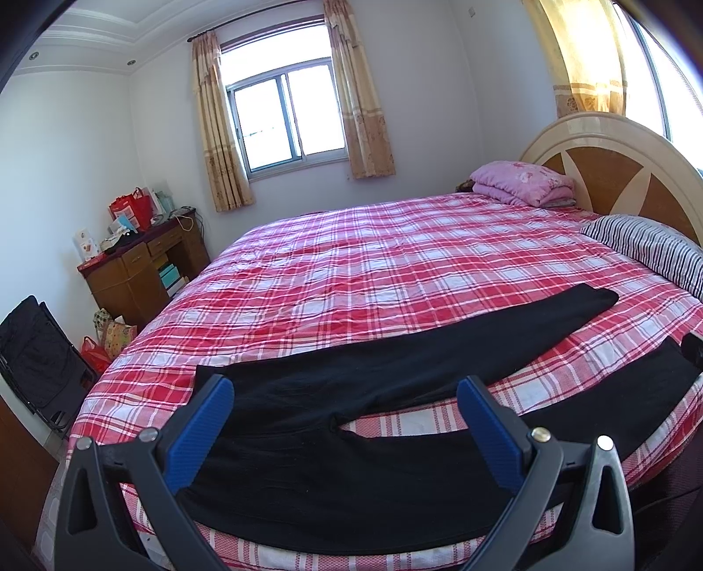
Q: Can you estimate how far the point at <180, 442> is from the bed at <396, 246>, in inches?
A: Straight line: 32.8 inches.
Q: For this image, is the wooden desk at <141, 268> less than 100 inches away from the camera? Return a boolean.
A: true
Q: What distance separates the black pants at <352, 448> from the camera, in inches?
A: Its depth is about 11.2 inches.
